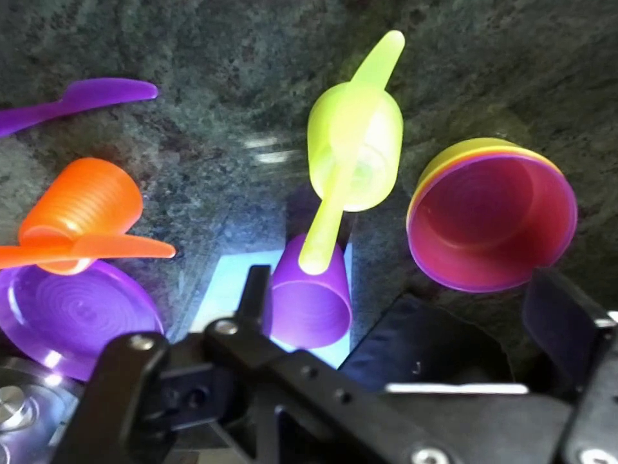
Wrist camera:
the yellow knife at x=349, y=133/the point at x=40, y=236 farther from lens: The point at x=40, y=236
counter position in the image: x=215, y=51
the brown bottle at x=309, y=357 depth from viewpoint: Not in this picture
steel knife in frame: N
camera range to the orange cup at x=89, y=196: 38.4 cm
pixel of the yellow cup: x=384, y=145
